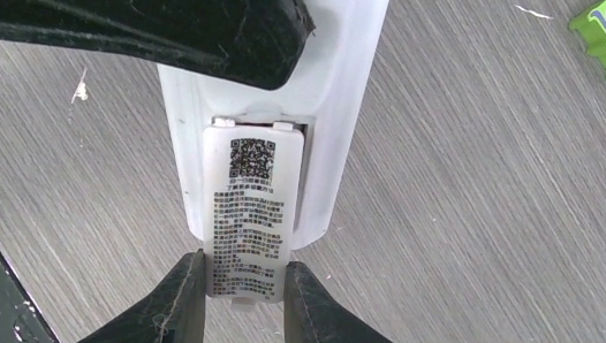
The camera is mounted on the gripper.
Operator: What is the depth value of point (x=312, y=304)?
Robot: Roughly 10.3 cm.
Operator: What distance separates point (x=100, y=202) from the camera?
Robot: 30.8 cm or so.
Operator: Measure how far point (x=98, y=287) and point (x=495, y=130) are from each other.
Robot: About 27.8 cm.
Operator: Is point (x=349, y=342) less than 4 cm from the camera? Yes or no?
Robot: no
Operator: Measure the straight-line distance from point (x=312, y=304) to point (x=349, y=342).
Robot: 2.1 cm
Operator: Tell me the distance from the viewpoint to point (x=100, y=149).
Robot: The camera is 30.8 cm from point (x=100, y=149).
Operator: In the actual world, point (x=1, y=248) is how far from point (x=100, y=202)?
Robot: Around 7.1 cm, point to point.
